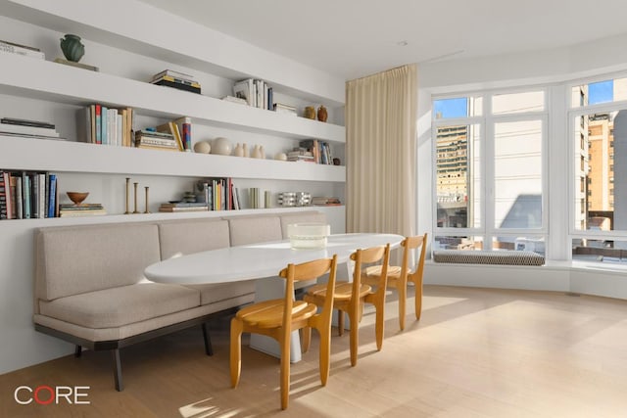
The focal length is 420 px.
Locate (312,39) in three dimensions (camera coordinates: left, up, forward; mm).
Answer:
(15, 1727, 4246)

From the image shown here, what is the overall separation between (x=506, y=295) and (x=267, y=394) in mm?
3264

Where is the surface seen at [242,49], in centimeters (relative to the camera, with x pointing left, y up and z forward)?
(72, 161, 420)

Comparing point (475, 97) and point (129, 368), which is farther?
point (475, 97)

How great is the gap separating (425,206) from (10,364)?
4.49m

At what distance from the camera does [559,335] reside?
3.24 metres

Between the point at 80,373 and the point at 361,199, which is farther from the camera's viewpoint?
the point at 361,199

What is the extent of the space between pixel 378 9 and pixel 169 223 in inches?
99.7

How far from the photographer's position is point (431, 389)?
2.35 meters

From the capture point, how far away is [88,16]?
297 centimetres

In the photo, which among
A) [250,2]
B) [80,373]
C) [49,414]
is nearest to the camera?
[49,414]

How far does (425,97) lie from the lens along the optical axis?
213 inches

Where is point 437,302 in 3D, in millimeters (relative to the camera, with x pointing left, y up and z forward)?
(-1264, -959, 4250)

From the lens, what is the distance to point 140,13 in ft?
10.8

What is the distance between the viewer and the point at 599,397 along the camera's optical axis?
7.30 feet

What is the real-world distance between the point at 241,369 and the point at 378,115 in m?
3.69

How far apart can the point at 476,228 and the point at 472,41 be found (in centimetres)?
229

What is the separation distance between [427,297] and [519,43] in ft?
9.57

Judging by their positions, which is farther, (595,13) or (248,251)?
(595,13)

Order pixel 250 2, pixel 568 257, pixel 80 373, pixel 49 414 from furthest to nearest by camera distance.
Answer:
pixel 568 257 > pixel 250 2 > pixel 80 373 > pixel 49 414

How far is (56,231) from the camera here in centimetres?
267

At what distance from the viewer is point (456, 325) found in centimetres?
351

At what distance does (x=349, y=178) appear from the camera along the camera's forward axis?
557 cm
